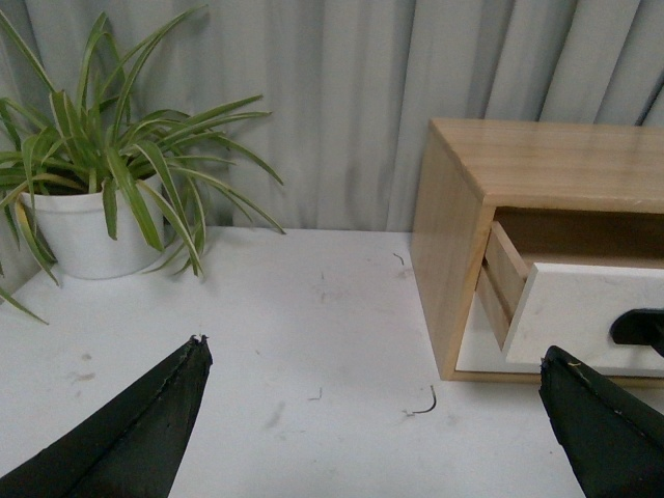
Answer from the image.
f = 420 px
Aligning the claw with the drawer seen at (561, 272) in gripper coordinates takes 12.9cm right and 6.3cm down.
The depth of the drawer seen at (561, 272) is 24.6cm.
